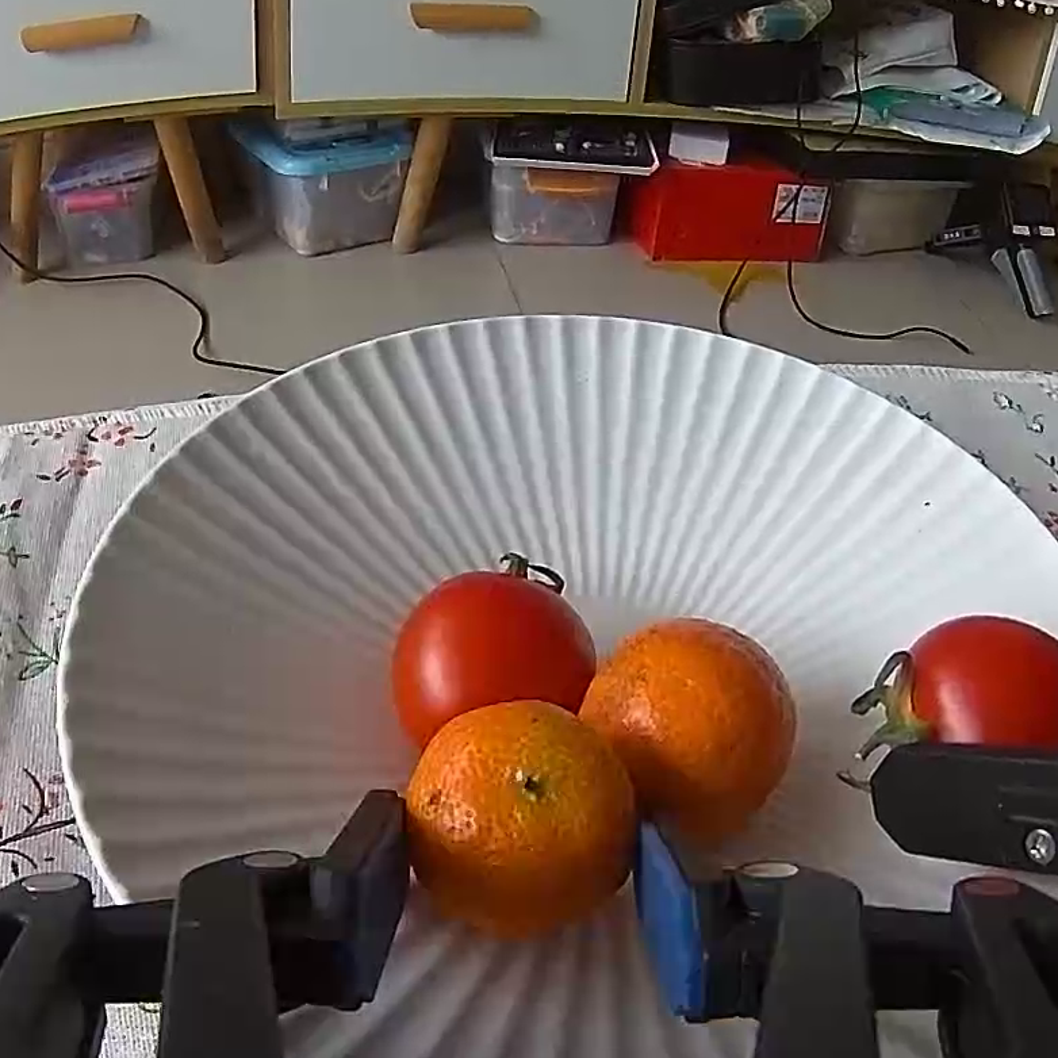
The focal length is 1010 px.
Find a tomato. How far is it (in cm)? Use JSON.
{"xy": [493, 659], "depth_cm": 18.2}
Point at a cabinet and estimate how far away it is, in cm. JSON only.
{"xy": [280, 3], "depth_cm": 84.0}
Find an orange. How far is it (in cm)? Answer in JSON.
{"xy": [520, 821], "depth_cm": 13.9}
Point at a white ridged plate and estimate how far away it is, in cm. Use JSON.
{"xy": [618, 476], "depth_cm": 24.5}
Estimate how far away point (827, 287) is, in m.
1.117
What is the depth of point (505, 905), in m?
0.139
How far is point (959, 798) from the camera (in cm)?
13.5
